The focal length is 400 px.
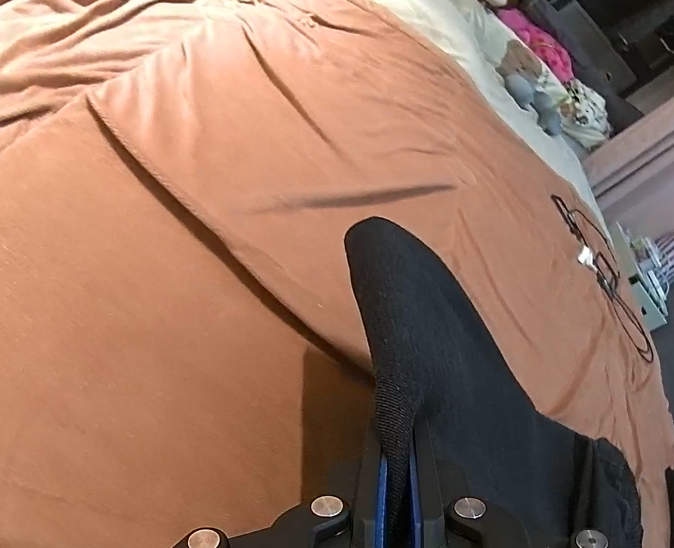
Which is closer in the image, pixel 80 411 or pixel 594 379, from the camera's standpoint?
pixel 80 411

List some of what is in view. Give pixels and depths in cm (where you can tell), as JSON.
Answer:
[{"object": "dark pants", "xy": [455, 368]}, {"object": "rumpled orange duvet", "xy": [101, 297], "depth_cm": 19.5}]

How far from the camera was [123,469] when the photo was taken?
0.154 metres

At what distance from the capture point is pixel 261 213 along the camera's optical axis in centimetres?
29.6

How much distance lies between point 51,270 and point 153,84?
0.673 ft

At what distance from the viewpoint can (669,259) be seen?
1.418 metres

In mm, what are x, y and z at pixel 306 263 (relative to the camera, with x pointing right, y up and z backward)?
(-23, 8, -295)

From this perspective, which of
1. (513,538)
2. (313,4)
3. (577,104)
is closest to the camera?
(513,538)

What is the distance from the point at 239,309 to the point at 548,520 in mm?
300

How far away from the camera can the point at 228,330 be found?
231mm

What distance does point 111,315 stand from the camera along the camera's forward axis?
0.193 metres

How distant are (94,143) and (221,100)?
0.438ft

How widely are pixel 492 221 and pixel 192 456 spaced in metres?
0.467

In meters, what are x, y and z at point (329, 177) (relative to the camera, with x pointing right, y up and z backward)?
(-0.008, 0.090, -0.364)

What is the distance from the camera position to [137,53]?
12.27 inches

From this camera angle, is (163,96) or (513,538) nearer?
(513,538)

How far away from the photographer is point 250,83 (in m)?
0.373

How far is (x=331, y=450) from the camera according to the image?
223 mm
